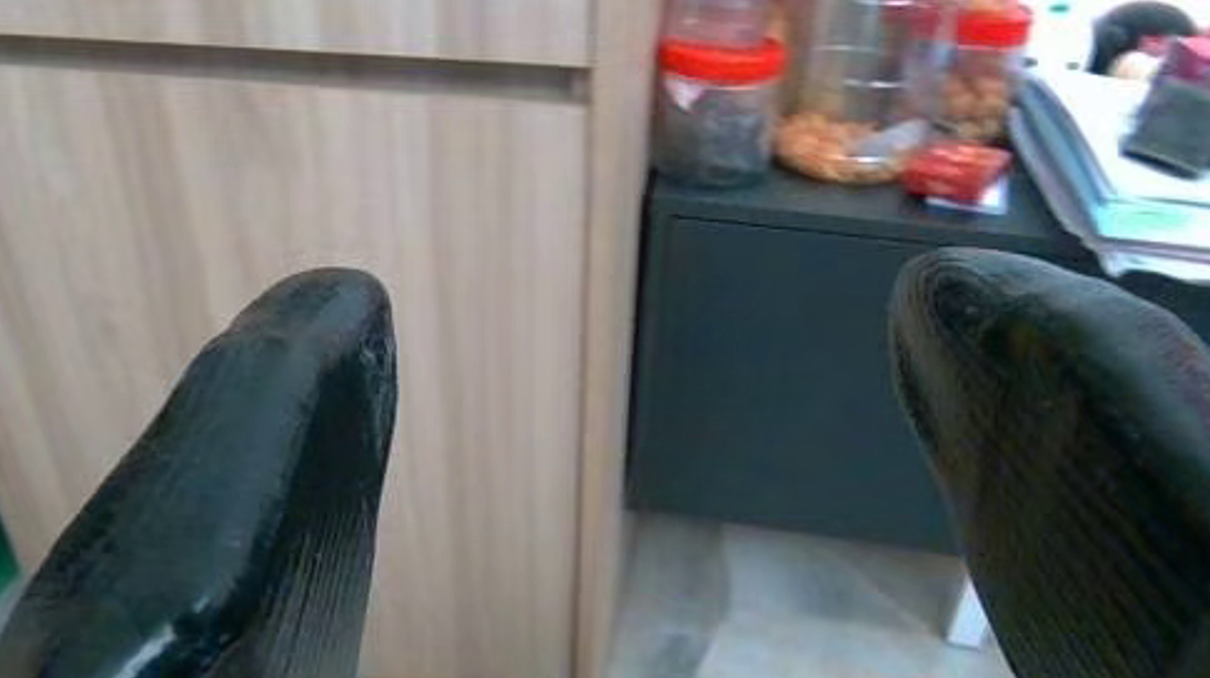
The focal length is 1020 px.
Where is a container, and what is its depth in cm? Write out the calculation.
Pixel: (717, 108)
Edges: (712, 185), (722, 49)
Apparent size = √((722 − 712)² + (185 − 49)²) = 136 px
Physical size ≈ 10.6 cm
Depth = focal length × physical size / apparent size = 1020 × 10.6 / 136 = 79.5 cm
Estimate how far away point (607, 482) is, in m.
0.792
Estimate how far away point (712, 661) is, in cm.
108.5
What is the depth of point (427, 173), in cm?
65.7
